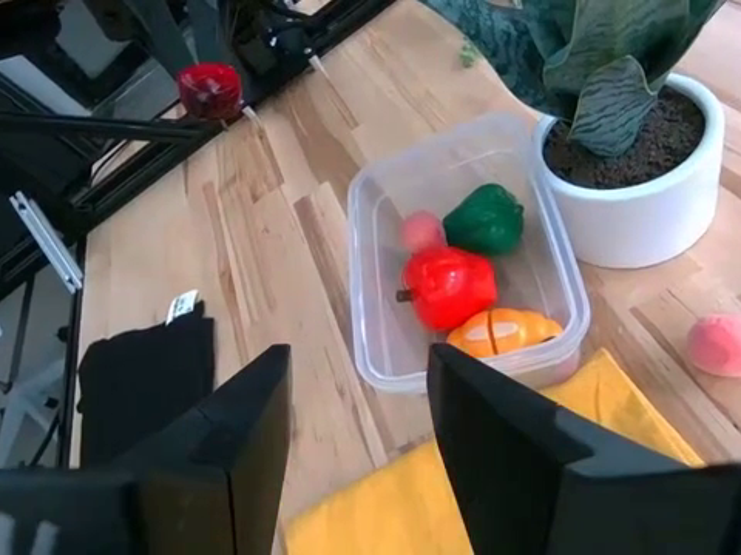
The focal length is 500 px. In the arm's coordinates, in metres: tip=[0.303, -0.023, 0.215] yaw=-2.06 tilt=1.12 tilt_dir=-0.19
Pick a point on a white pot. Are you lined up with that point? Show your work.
White pot: pixel (636, 224)
Going straight down, the gripper lands at: (562, 544)
Gap right in the image ≈ 0.091 m
Gap up in the image ≈ 0.142 m
Image right, in the arm's axes = (cos(yaw), sin(yaw)) = (cos(-2.06), sin(-2.06)) = (-0.470, -0.883)
Image up, in the arm's axes = (-sin(yaw), cos(yaw)) = (0.883, -0.470)
Move = gap right × image right + gap up × image up = 0.091 × (-0.470, -0.883) + 0.142 × (0.883, -0.470) = (0.083, -0.147) m
Target = tip + move = (0.303, -0.023) + (0.083, -0.147) = (0.386, -0.170) m
Distance to move = √(0.083² + (-0.147)²) = 0.169 m
Lined up (within 0.02 m)? 0.169 ≥ 0.02, so no
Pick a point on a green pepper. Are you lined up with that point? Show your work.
Green pepper: pixel (485, 222)
Going straight down, the gripper lands at: (562, 544)
Gap right in the image ≈ 0.013 m (as if seen from straight overhead; perspective puts the point's pixel left of the landing spot)
Gap up in the image ≈ 0.187 m
Image right, in the arm's axes = (cos(yaw), sin(yaw)) = (cos(-2.06), sin(-2.06)) = (-0.470, -0.883)
Image up, in the arm's axes = (-sin(yaw), cos(yaw)) = (0.883, -0.470)
Move = gap right × image right + gap up × image up = 0.013 × (-0.470, -0.883) + 0.187 × (0.883, -0.470) = (0.159, -0.099) m
Target = tip + move = (0.303, -0.023) + (0.159, -0.099) = (0.462, -0.122) m
Distance to move = √(0.159² + (-0.099)²) = 0.187 m
Lined up (within 0.02 m)? 0.187 ≥ 0.02, so no
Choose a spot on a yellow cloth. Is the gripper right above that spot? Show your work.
Yellow cloth: pixel (392, 515)
Going straight down, the gripper lands at: (562, 544)
Gap right in the image ≈ -0.087 m
Gap up in the image ≈ 0.021 m
Image right, in the arm's axes = (cos(yaw), sin(yaw)) = (cos(-2.06), sin(-2.06)) = (-0.470, -0.883)
Image up, in the arm's axes = (-sin(yaw), cos(yaw)) = (0.883, -0.470)
Move = gap right × image right + gap up × image up = -0.087 × (-0.470, -0.883) + 0.021 × (0.883, -0.470) = (0.059, 0.067) m
Target = tip + move = (0.303, -0.023) + (0.059, 0.067) = (0.362, 0.044) m
Distance to move = √(0.059² + 0.067²) = 0.089 m
Lined up (within 0.02 m)? 0.089 ≥ 0.02, so no
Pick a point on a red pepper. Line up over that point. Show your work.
Red pepper: pixel (448, 276)
Going straight down, the gripper lands at: (562, 544)
Gap right in the image ≈ -0.017 m
Gap up in the image ≈ 0.146 m
Image right, in the arm's axes = (cos(yaw), sin(yaw)) = (cos(-2.06), sin(-2.06)) = (-0.470, -0.883)
Image up, in the arm's axes = (-sin(yaw), cos(yaw)) = (0.883, -0.470)
Move = gap right × image right + gap up × image up = -0.017 × (-0.470, -0.883) + 0.146 × (0.883, -0.470) = (0.137, -0.054) m
Target = tip + move = (0.303, -0.023) + (0.137, -0.054) = (0.440, -0.077) m
Distance to move = √(0.137² + (-0.054)²) = 0.147 m
Lined up to begin with (within 0.02 m)? 0.147 ≥ 0.02, so no
